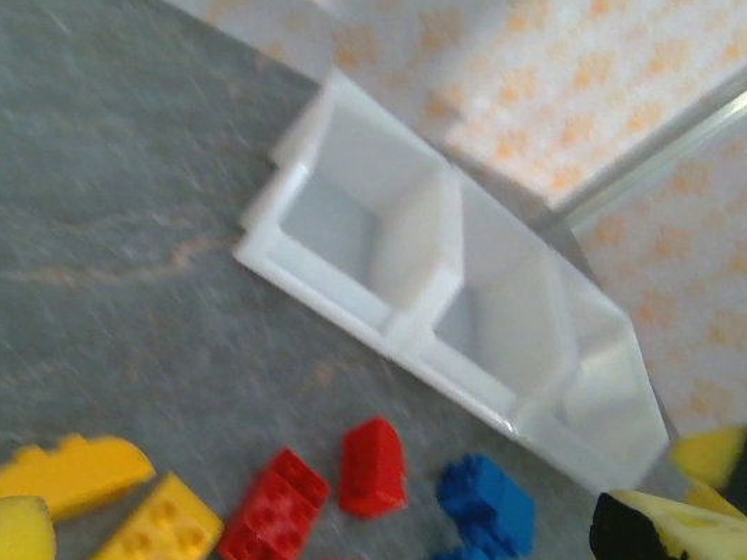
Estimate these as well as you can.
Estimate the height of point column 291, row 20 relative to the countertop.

0.027 meters

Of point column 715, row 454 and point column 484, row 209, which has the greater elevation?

Point column 715, row 454

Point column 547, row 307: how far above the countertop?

0.074 meters

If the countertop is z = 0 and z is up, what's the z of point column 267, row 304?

0.000 meters

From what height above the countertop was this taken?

0.238 meters

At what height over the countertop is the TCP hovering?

0.162 meters

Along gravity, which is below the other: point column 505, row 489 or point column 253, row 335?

Point column 253, row 335

